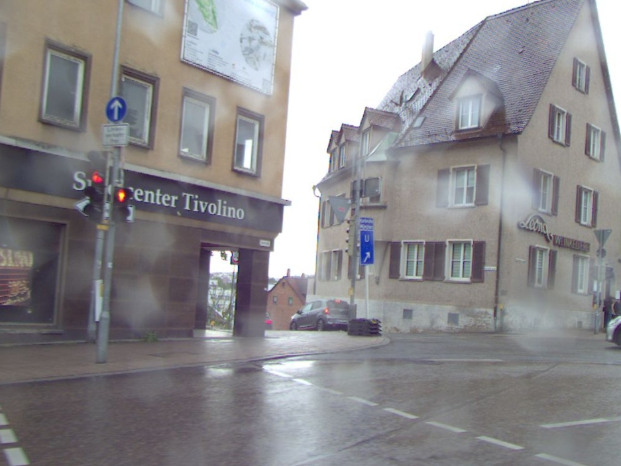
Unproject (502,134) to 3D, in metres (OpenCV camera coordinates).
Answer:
(8.02, -3.95, 27.87)

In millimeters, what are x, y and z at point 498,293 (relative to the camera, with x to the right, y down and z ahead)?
(7774, 2449, 27368)

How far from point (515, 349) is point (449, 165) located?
1684 centimetres

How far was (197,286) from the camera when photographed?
19.5 meters

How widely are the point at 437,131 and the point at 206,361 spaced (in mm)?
22705

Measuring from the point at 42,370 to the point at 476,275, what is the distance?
22.0 m

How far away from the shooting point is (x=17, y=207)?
12.6 metres

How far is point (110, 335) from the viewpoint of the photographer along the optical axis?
46.5ft

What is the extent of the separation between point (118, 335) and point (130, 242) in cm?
201

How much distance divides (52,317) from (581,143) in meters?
27.0

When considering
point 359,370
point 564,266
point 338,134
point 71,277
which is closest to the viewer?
point 71,277

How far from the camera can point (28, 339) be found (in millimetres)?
12707

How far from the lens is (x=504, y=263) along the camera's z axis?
2733 cm

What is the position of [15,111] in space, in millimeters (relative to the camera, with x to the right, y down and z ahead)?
(-5667, -2228, 12432)

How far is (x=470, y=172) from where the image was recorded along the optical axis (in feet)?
94.7

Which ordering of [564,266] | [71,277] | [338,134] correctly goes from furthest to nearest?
[338,134] > [564,266] > [71,277]

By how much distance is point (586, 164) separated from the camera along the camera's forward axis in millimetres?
32555

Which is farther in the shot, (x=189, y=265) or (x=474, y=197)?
(x=474, y=197)

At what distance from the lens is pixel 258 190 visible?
1745 centimetres

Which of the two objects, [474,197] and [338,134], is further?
[338,134]

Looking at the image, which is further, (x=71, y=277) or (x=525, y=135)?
(x=525, y=135)

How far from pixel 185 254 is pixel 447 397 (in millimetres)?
17011

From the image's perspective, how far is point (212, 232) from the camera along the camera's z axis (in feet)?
54.1
